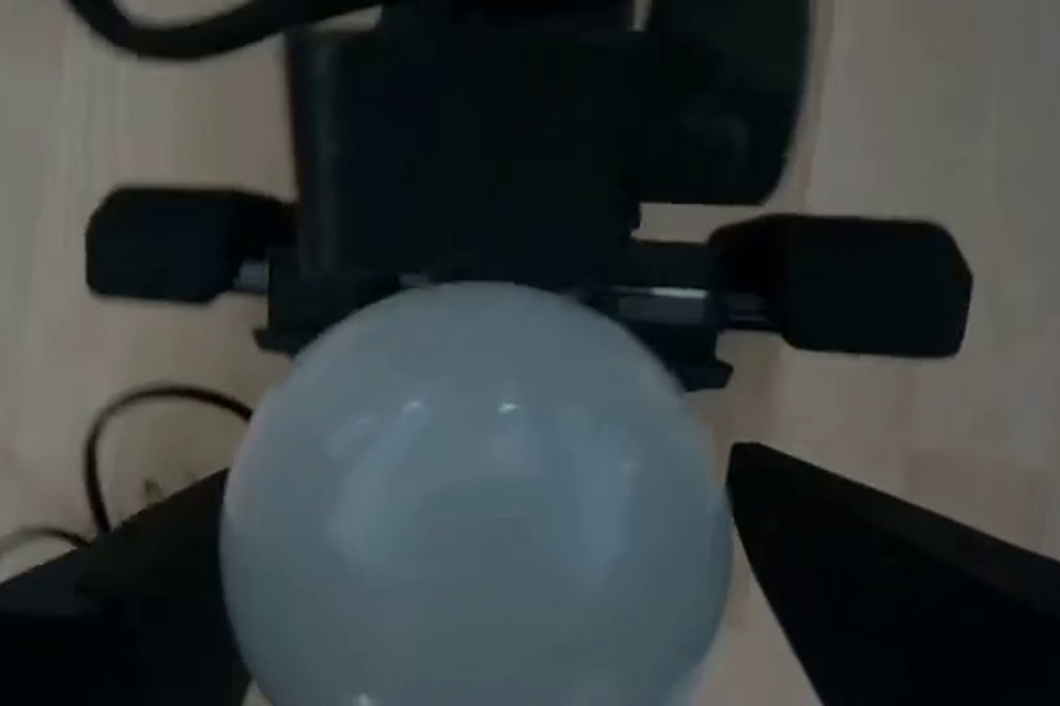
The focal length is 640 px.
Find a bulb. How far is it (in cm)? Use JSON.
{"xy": [476, 526], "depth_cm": 6.5}
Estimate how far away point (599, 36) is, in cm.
7.7
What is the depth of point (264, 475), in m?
0.071
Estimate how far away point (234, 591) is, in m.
0.073
